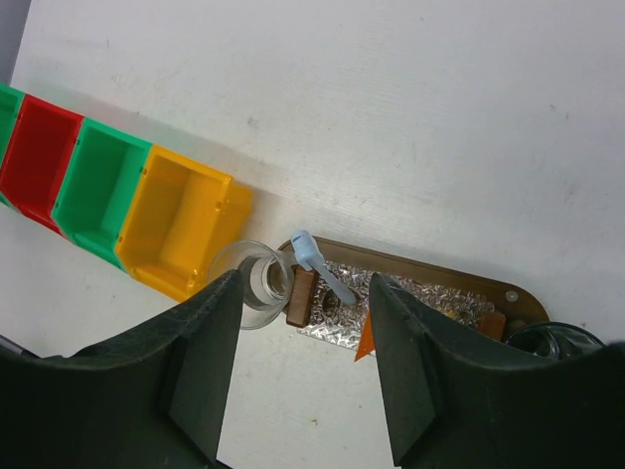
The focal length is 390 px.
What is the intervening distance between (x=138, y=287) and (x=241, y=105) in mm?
299

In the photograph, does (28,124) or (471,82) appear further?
(28,124)

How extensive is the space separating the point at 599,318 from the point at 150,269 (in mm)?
520

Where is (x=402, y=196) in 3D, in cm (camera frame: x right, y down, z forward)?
(10.5, -4.5, 45.5)

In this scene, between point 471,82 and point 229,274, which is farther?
point 471,82

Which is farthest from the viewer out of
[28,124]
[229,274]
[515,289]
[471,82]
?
[28,124]

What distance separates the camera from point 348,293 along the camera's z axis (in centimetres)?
37.1

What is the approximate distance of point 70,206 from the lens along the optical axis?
0.53 meters

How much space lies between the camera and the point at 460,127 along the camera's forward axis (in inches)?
17.27

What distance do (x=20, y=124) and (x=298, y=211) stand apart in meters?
0.42

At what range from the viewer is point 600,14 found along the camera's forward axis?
0.40 m

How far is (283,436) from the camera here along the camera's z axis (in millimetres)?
487

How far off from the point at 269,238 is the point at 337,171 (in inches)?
4.79

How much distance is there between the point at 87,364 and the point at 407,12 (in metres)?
0.52

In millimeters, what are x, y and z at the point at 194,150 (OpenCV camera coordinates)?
(-166, -118, 547)

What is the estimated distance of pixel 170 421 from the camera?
0.07 meters

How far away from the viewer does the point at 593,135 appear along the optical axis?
0.40 m

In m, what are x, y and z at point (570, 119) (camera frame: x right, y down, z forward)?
(0.271, -0.120, 0.405)

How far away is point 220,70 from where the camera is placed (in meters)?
0.54

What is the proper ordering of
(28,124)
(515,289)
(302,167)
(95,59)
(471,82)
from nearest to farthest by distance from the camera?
(515,289) < (471,82) < (302,167) < (28,124) < (95,59)

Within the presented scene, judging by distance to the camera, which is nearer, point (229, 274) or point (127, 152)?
point (229, 274)

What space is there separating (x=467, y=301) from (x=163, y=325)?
0.31 meters

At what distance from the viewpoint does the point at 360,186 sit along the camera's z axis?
472mm
